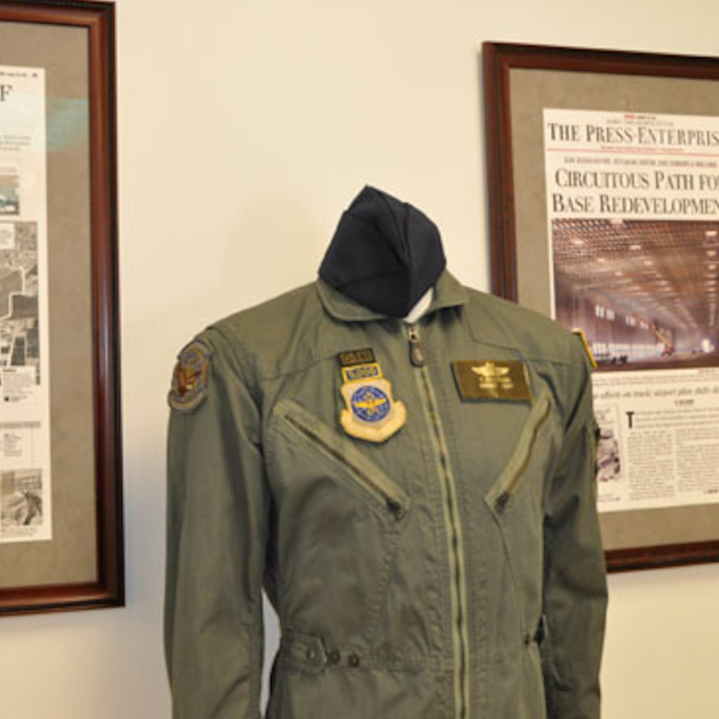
**Question:** Ranking pixel (676, 406) and the black cloth cap at pixel (383, 253) by distance from the camera, which comes out farther?
**Answer:** pixel (676, 406)

**Question:** Camera-wise, the framed newspaper article at pixel (657, 280) or the flight suit collar at pixel (360, 312), which is closer?
**Answer:** the flight suit collar

**Question:** Can you measure the black cloth cap at pixel (383, 253) to the framed newspaper article at pixel (657, 280)?
**Answer:** 58 cm

**Question:** What's the range from the camera to pixel (493, 252)?
**Answer:** 179 cm

**Question:** More than 130 cm between the camera and pixel (498, 226)?
**Answer:** yes

**Question:** If you measured straight from the flight suit collar at pixel (360, 312) to pixel (498, 226) with a ruler, what would you get?
**Answer:** 41 cm

